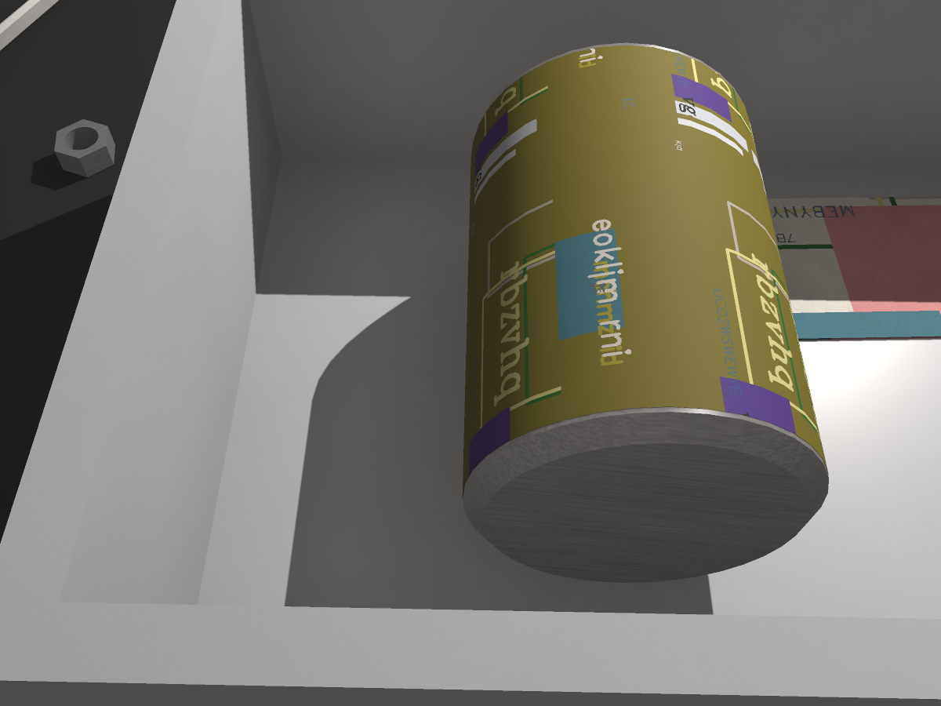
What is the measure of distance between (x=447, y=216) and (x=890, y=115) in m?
0.139

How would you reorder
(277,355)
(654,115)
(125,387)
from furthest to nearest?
(277,355) > (654,115) > (125,387)

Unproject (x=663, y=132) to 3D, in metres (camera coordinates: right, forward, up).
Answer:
(0.042, 0.206, 0.048)

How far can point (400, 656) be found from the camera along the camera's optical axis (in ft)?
0.466

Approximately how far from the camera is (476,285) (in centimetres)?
21.2

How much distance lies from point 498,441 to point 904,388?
0.136m

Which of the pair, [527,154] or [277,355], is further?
[277,355]

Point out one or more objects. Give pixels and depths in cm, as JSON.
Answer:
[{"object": "can", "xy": [630, 328], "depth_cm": 17.5}]

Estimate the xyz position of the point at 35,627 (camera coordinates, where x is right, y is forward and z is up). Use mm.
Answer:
(-67, 144, -42)

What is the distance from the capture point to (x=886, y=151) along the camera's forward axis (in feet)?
0.985

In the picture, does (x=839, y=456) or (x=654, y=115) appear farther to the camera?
(x=839, y=456)

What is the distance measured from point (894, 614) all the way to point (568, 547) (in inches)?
3.22

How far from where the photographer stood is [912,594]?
0.223m

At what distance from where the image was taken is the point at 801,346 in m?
0.264

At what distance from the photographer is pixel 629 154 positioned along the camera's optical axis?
7.93 inches

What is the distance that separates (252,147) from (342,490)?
102mm

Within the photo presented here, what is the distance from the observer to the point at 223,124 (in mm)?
235

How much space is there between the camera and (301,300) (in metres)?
0.272
